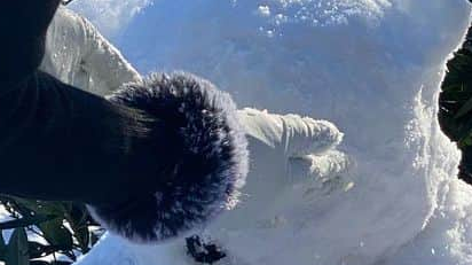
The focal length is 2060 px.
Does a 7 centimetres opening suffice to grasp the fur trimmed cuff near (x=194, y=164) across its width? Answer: No
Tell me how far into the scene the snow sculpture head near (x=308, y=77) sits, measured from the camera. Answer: Roughly 162.9 centimetres.
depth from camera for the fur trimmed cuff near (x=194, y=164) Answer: Around 138.7 centimetres.
